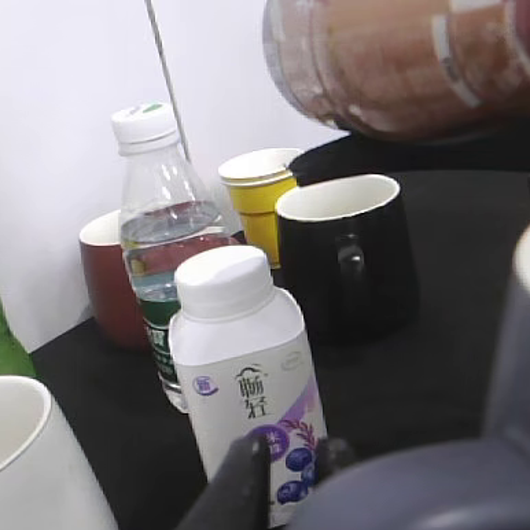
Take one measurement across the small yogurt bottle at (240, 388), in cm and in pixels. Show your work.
Real size ≈ 5.2 cm
Opposite edges: (187, 402), (313, 370)
Apparent size = √((313 - 187)² + (402 - 370)²) = 130 px
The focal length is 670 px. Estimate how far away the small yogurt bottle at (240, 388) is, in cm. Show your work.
Depth = focal length × real size / apparent size = 670 × 5.2 / 130 = 26.8 cm
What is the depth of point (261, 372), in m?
0.26
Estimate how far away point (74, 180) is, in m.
0.50
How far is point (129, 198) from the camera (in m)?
0.34
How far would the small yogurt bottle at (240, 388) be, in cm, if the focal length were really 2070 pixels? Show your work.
Depth = focal length × real size / apparent size = 2070 × 5.2 / 130 = 82.8 cm
